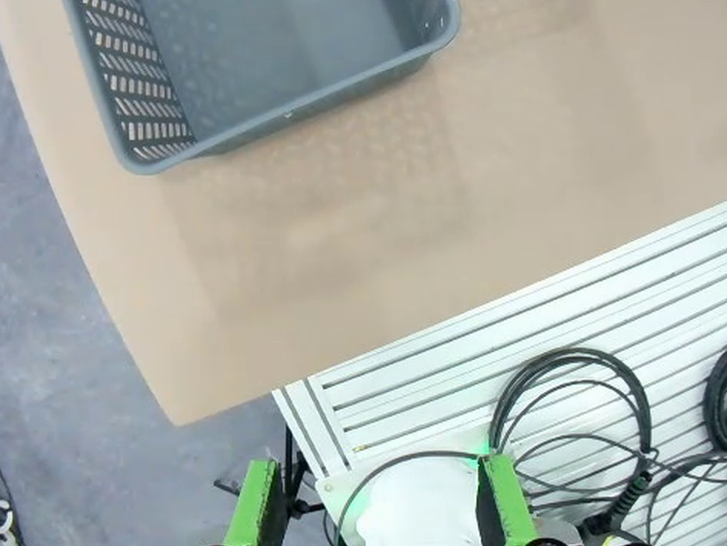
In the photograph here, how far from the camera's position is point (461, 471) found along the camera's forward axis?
23.93 inches

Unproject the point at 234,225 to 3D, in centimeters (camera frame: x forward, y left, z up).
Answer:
(45.0, 10.6, 4.0)

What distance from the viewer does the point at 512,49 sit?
1.342 feet

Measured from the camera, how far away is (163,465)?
150.0 cm

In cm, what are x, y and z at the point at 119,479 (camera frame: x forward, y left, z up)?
(151.9, 75.8, -62.6)

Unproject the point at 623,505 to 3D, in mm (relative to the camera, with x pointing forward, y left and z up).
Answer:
(538, -293, -257)

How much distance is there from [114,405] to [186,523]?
0.432 metres

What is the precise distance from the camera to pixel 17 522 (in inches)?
62.60

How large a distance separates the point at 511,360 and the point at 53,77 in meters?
0.555

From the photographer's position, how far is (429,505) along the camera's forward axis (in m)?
0.557

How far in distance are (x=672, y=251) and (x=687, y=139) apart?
195 millimetres

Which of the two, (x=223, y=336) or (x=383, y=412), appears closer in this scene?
(x=223, y=336)

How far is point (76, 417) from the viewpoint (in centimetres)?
149.0

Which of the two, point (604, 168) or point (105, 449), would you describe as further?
point (105, 449)

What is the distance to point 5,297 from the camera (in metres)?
1.428

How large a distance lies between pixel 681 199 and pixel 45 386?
1679 mm

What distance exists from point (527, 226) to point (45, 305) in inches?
57.08

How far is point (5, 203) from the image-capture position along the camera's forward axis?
54.01 inches

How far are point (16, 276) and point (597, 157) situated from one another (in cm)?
156.8

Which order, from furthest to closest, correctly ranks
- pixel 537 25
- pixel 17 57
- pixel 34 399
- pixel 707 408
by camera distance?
1. pixel 34 399
2. pixel 707 408
3. pixel 17 57
4. pixel 537 25

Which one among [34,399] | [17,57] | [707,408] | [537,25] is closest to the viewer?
[537,25]

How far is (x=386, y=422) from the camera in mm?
628

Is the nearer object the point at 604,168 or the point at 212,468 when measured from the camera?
the point at 604,168
